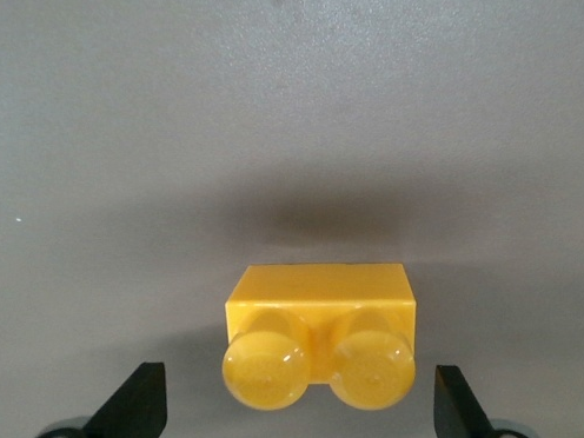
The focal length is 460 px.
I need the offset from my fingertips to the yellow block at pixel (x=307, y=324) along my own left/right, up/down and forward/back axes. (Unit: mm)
The yellow block at pixel (x=307, y=324) is 3 millimetres right, 25 millimetres up and 17 millimetres back.
